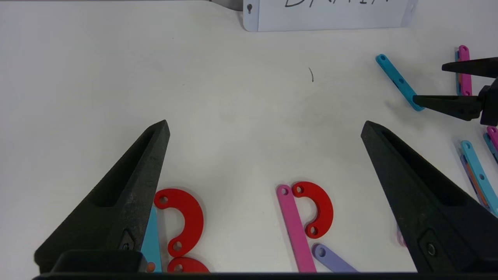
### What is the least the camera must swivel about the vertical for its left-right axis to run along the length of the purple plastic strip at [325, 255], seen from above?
about 35 degrees

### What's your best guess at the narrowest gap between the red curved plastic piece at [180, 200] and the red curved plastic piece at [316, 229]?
about 0.113 m

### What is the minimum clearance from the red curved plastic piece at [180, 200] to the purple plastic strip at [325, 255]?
about 0.128 m

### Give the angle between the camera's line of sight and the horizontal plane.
about 65 degrees

